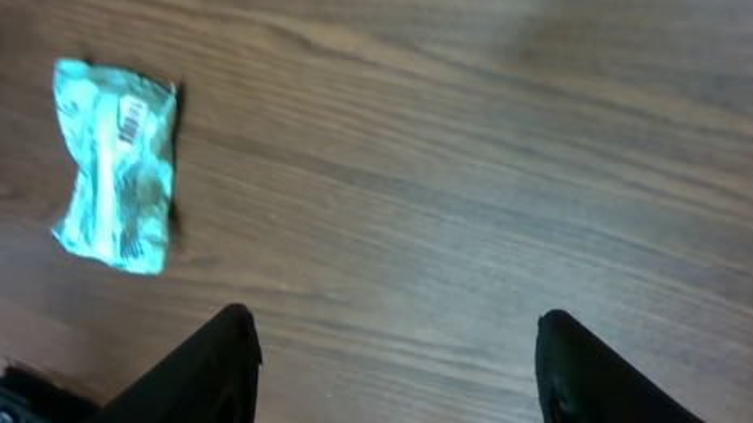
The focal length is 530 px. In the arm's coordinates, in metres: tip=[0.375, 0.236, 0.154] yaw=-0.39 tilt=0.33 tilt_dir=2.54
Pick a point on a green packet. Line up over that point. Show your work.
Green packet: at (117, 109)
Where the gripper would land: (524, 99)
Error right in the image ≈ -0.219 m
Error up in the image ≈ -0.020 m
Image right, in the arm's axes = (cos(yaw), sin(yaw)) = (cos(-0.39), sin(-0.39)) = (0.925, -0.380)
Image up, in the arm's axes = (-sin(yaw), cos(yaw)) = (0.380, 0.925)
Move = error right * image right + error up * image up = -0.219 * (0.925, -0.380) + (-0.020) * (0.380, 0.925) = (-0.210, 0.065) m
New position = tip + move = (0.375, 0.236) + (-0.210, 0.065) = (0.165, 0.301) m
Distance to move = sqrt((-0.210)^2 + 0.065^2) = 0.220 m
Already lined up (within 0.02 m)? 0.220 >= 0.02, so no
